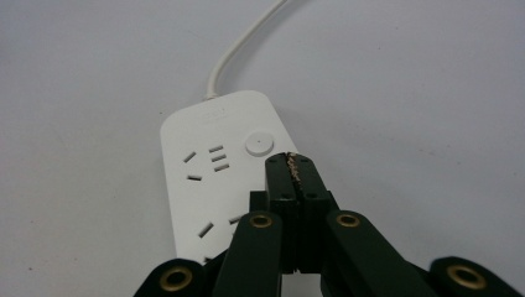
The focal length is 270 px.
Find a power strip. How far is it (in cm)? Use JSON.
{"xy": [204, 180], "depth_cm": 13.2}
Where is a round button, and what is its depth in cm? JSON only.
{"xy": [259, 145], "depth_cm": 13.8}
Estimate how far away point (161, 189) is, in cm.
16.7
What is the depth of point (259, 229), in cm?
6.7
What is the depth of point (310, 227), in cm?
7.6
